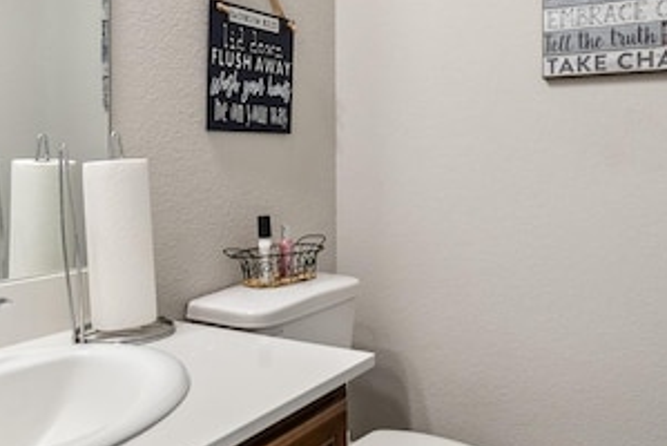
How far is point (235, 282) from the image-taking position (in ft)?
5.28

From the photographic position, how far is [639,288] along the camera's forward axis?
145 cm

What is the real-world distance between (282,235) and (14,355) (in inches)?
29.9

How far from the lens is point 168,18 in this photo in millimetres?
1381

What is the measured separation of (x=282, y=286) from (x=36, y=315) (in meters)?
0.54

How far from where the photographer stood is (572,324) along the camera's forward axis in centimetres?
155

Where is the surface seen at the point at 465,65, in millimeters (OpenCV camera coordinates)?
(347, -414, 1631)

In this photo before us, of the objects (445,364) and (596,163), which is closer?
(596,163)

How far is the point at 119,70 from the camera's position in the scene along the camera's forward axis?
1.32 metres

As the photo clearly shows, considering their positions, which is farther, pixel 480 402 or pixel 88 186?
pixel 480 402

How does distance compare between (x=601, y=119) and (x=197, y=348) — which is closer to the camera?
(x=197, y=348)

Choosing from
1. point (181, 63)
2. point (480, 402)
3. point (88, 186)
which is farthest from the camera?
point (480, 402)

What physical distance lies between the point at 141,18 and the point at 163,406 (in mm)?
826

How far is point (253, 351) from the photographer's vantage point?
117 cm

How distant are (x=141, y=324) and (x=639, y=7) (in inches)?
48.2

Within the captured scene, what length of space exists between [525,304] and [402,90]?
65cm

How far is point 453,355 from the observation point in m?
1.75

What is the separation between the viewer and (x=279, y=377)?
103 centimetres

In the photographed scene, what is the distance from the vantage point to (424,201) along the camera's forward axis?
175 cm

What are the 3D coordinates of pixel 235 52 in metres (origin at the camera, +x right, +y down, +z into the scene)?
(-0.23, -0.41, 1.52)

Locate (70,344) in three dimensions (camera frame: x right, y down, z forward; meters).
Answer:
(-0.45, 0.20, 1.16)

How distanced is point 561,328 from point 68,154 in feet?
3.83

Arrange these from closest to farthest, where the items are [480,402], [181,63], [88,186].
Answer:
1. [88,186]
2. [181,63]
3. [480,402]
